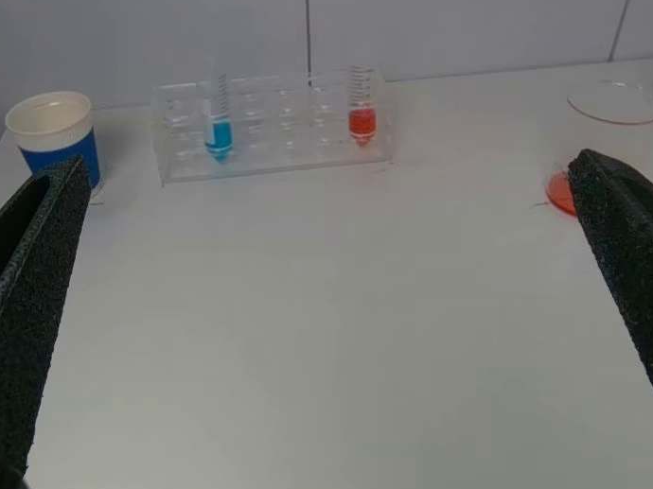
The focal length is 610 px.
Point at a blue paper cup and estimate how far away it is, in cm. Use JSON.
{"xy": [48, 120], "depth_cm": 59.7}
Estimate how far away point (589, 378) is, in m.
0.427
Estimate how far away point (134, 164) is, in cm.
66.3
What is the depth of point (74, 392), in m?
0.440
